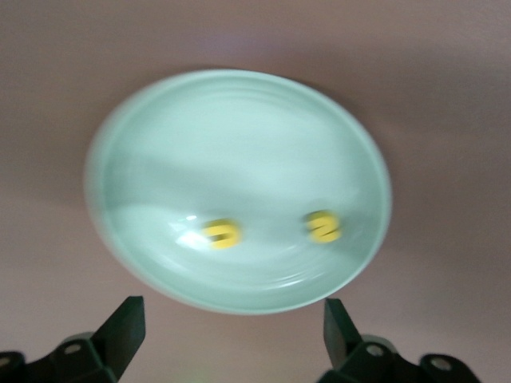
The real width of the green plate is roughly 0.22 m.
